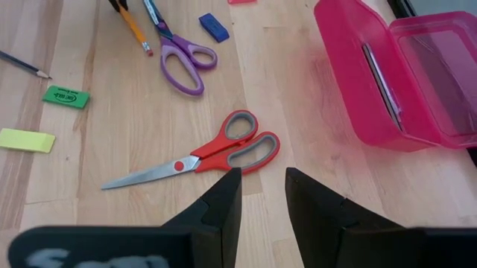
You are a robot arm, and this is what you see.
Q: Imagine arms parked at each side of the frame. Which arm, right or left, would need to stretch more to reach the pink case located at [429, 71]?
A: Left.
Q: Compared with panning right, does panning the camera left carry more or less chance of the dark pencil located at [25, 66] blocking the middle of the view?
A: More.
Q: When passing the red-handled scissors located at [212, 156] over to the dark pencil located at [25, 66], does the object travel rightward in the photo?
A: No.
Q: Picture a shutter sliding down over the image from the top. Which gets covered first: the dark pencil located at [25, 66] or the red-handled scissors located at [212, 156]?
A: The dark pencil.
